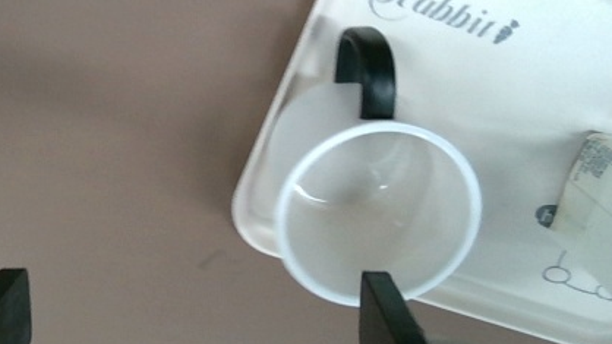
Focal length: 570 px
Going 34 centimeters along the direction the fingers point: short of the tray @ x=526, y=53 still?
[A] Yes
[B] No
B

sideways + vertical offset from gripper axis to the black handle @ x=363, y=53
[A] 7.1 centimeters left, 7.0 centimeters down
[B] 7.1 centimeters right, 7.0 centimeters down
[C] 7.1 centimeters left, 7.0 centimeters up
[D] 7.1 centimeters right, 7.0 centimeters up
D

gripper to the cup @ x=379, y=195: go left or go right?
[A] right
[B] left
A

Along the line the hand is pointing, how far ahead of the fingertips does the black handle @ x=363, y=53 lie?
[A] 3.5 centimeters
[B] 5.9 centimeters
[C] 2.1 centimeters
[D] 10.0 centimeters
D

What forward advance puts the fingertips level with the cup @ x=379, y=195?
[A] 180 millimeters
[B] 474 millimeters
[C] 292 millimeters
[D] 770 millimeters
A

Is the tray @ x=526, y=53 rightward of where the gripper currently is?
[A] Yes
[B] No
A

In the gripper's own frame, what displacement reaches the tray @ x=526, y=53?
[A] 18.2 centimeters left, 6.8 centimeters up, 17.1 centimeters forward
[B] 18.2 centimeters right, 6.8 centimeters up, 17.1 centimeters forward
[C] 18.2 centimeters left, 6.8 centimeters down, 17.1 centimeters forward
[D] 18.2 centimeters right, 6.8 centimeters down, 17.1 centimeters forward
B

